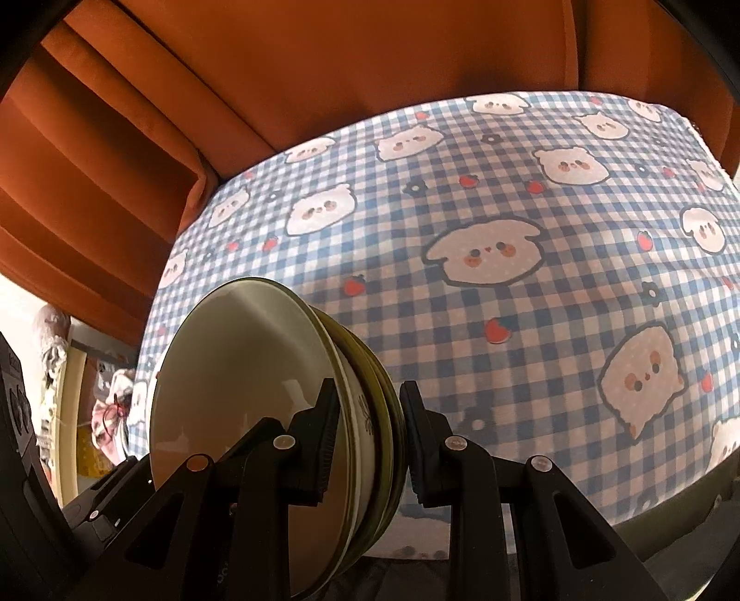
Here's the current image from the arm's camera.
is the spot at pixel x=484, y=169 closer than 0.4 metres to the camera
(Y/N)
Y

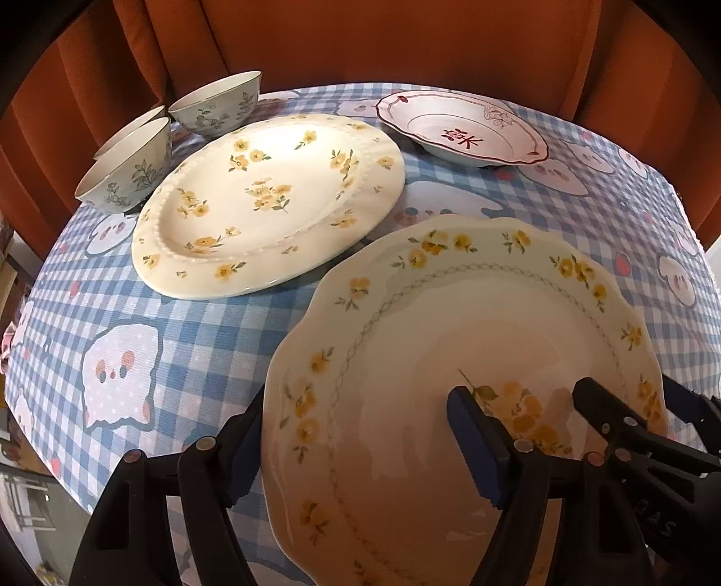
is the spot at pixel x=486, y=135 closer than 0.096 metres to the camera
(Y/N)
N

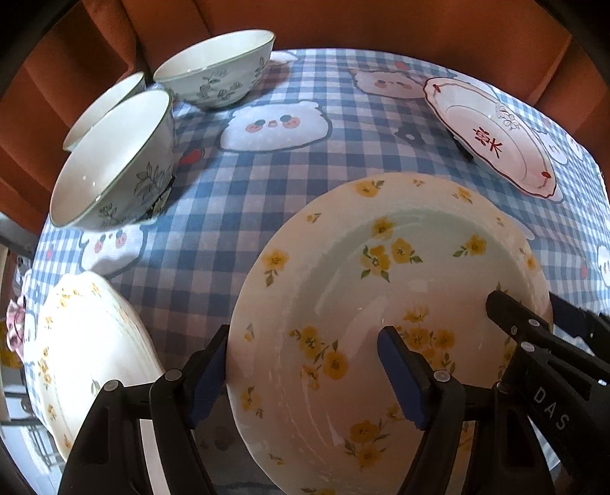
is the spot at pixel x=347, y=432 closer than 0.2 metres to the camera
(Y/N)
Y

